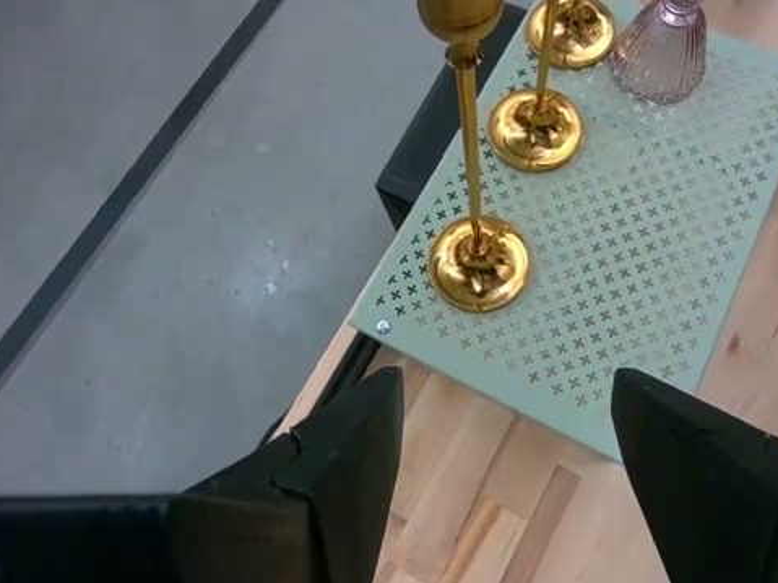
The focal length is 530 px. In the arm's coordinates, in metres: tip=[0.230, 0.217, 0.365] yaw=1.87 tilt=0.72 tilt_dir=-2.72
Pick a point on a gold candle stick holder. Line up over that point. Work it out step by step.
Gold candle stick holder: pixel (535, 129)
Going straight down, the gripper lands at: (525, 473)
Error right in the picture ~ 0.019 m
Error up in the picture ~ 0.220 m
Picture right, in the arm's axes = (cos(yaw), sin(yaw)) = (cos(1.87), sin(1.87)) = (-0.295, 0.956)
Picture up, in the arm's axes = (-sin(yaw), cos(yaw)) = (-0.956, -0.295)
Move = error right * picture right + error up * picture up = 0.019 * (-0.295, 0.956) + 0.220 * (-0.956, -0.295) = (-0.216, -0.047) m
Goal = tip + move = (0.230, 0.217) + (-0.216, -0.047) = (0.014, 0.170) m
Length of the move = sqrt((-0.216)**2 + (-0.047)**2) = 0.221 m
Lined up before the move (within 0.02 m)? 0.221 >= 0.02, so no
